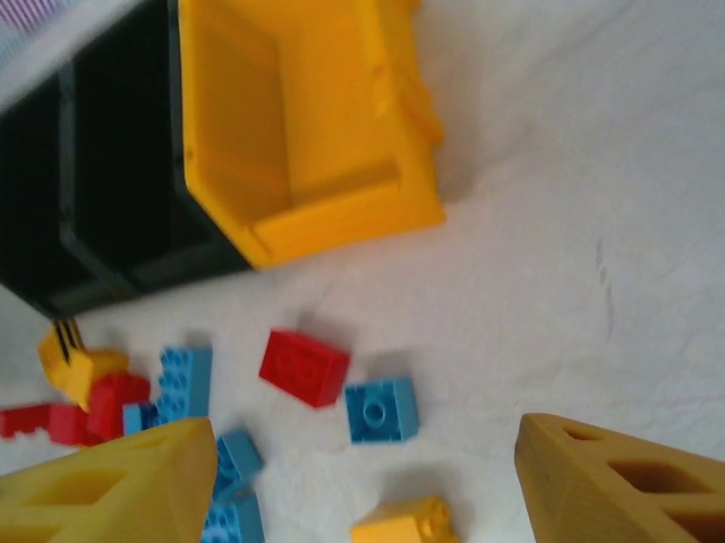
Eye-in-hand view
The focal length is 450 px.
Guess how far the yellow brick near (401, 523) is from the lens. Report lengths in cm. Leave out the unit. 20.8
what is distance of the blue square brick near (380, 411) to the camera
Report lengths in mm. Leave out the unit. 239
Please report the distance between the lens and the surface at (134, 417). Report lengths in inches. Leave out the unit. 12.5
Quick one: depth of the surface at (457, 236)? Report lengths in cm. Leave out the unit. 23.9
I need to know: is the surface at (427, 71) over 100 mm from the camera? Yes
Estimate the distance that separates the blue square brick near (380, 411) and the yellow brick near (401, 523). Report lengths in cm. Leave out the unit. 5.4
